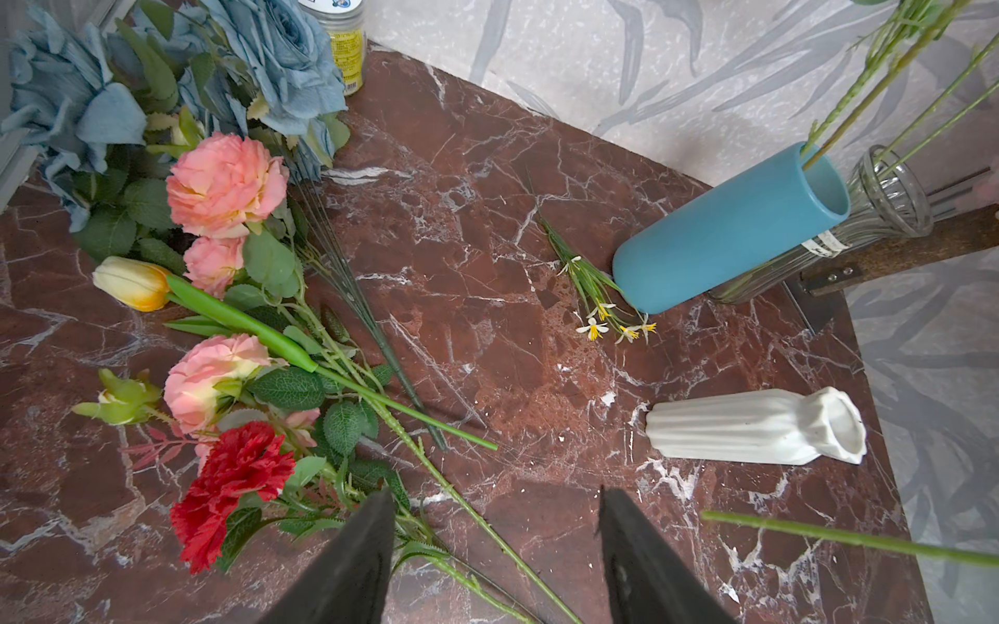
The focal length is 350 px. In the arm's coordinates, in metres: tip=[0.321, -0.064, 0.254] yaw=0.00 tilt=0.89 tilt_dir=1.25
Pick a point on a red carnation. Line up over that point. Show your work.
Red carnation: pixel (247, 464)
Where the gripper would land: (395, 469)
Offset right in the image ≈ -0.093 m
Offset up in the image ≈ 0.007 m
Image right, in the arm's axes = (cos(yaw), sin(yaw)) = (cos(0.00), sin(0.00)) = (1.000, 0.000)
Image up, in the arm's axes = (-sin(yaw), cos(yaw)) = (0.000, 1.000)
Move = offset right × image right + offset up × image up = -0.093 × (1.000, 0.000) + 0.007 × (0.000, 1.000) = (-0.093, 0.007) m
New position = tip + move = (0.321, -0.064) + (-0.093, 0.007) = (0.228, -0.057) m
Length of the move = √((-0.093)² + 0.007²) = 0.093 m
Lined up before moving (within 0.02 m)? 0.093 ≥ 0.02, so no
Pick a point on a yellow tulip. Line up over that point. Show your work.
Yellow tulip: pixel (133, 280)
Where the gripper would land: (395, 469)
Offset right in the image ≈ -0.200 m
Offset up in the image ≈ 0.122 m
Image right, in the arm's axes = (cos(yaw), sin(yaw)) = (cos(0.00), sin(0.00)) = (1.000, 0.000)
Image up, in the arm's axes = (-sin(yaw), cos(yaw)) = (0.000, 1.000)
Move = offset right × image right + offset up × image up = -0.200 × (1.000, 0.000) + 0.122 × (0.000, 1.000) = (-0.200, 0.122) m
New position = tip + move = (0.321, -0.064) + (-0.200, 0.122) = (0.121, 0.058) m
Length of the move = √((-0.200)² + 0.122²) = 0.234 m
Lined up before moving (within 0.02 m)? 0.234 ≥ 0.02, so no
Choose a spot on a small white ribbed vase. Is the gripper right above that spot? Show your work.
Small white ribbed vase: pixel (775, 425)
Where the gripper would land: (395, 469)
Offset right in the image ≈ 0.287 m
Offset up in the image ≈ 0.032 m
Image right, in the arm's axes = (cos(yaw), sin(yaw)) = (cos(0.00), sin(0.00)) = (1.000, 0.000)
Image up, in the arm's axes = (-sin(yaw), cos(yaw)) = (0.000, 1.000)
Move = offset right × image right + offset up × image up = 0.287 × (1.000, 0.000) + 0.032 × (0.000, 1.000) = (0.287, 0.032) m
New position = tip + move = (0.321, -0.064) + (0.287, 0.032) = (0.608, -0.032) m
Length of the move = √(0.287² + 0.032²) = 0.289 m
Lined up (within 0.02 m)? 0.289 ≥ 0.02, so no
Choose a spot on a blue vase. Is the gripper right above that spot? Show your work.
Blue vase: pixel (778, 204)
Where the gripper would land: (395, 469)
Offset right in the image ≈ 0.271 m
Offset up in the image ≈ 0.195 m
Image right, in the arm's axes = (cos(yaw), sin(yaw)) = (cos(0.00), sin(0.00)) = (1.000, 0.000)
Image up, in the arm's axes = (-sin(yaw), cos(yaw)) = (0.000, 1.000)
Move = offset right × image right + offset up × image up = 0.271 × (1.000, 0.000) + 0.195 × (0.000, 1.000) = (0.271, 0.195) m
New position = tip + move = (0.321, -0.064) + (0.271, 0.195) = (0.592, 0.131) m
Length of the move = √(0.271² + 0.195²) = 0.334 m
Lined up (within 0.02 m)? 0.334 ≥ 0.02, so no
